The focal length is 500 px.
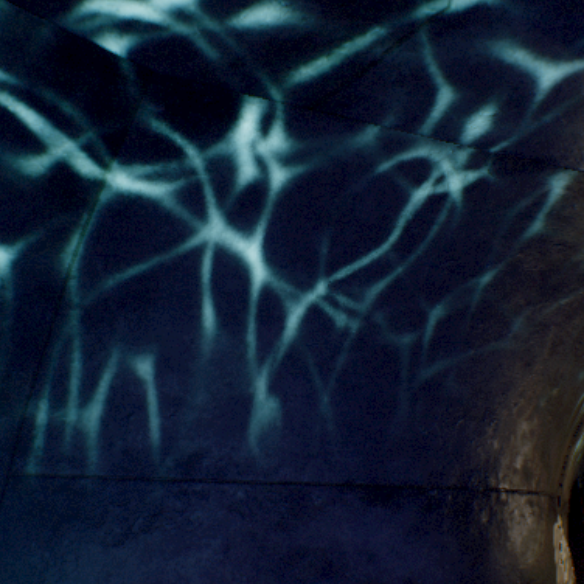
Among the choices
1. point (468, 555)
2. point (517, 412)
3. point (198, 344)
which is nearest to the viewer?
point (198, 344)

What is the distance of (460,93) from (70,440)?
2.75m

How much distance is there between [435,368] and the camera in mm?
3480

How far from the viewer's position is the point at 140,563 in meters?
2.86

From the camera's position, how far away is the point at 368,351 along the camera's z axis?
3.34 meters

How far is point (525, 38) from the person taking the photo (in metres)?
1.95

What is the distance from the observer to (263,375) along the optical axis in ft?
10.5

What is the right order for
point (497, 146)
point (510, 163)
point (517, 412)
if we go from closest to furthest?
point (497, 146) < point (510, 163) < point (517, 412)

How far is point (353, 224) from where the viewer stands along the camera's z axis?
9.67 feet

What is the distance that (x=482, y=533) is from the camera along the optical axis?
3.58 m

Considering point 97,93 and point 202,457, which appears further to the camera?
point 202,457

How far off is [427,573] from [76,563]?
7.30 feet

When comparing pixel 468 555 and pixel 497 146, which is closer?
pixel 497 146

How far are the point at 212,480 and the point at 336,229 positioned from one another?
174 cm

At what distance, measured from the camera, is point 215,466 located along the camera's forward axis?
123 inches

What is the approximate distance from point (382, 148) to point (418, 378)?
1.64 metres

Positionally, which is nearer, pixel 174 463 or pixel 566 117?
pixel 566 117

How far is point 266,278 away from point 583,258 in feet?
7.13

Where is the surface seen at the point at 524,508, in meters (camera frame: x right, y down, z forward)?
(1.87, 1.74, 4.00)

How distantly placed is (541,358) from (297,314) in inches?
79.9

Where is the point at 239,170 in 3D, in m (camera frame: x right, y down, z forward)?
(-0.28, -0.64, 2.62)

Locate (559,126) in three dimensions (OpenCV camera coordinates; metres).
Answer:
(1.28, -0.79, 2.38)

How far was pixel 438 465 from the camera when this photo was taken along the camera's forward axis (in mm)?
3552
